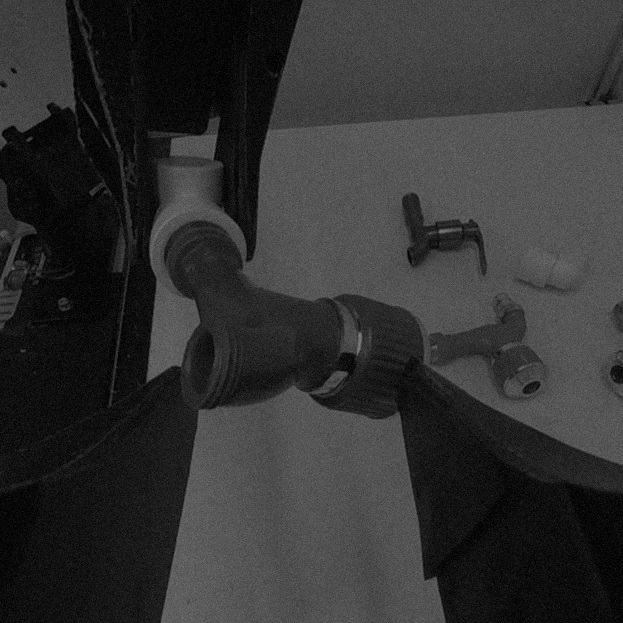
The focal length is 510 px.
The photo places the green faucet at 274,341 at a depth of 12.0 centimetres.
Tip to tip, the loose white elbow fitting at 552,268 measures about 6.0 centimetres.
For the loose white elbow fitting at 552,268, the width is 3.4 centimetres.
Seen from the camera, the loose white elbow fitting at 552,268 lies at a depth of 47.3 centimetres.
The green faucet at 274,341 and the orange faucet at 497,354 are 34.3 centimetres apart.
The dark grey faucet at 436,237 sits 52.3 centimetres from the camera.
